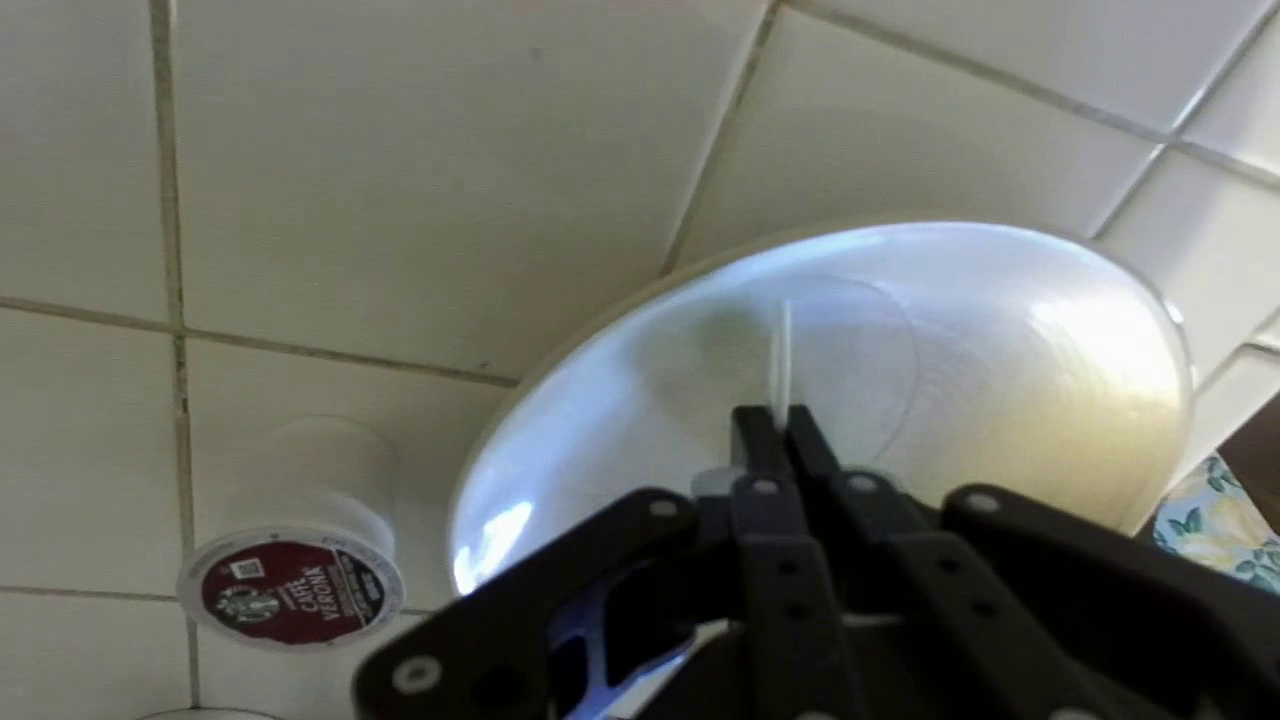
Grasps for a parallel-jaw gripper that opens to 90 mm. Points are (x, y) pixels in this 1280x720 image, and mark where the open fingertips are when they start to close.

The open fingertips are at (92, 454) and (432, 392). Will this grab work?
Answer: No

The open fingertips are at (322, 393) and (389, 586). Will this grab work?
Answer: Yes

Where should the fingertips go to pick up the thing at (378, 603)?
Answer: [[168, 480], [450, 527]]

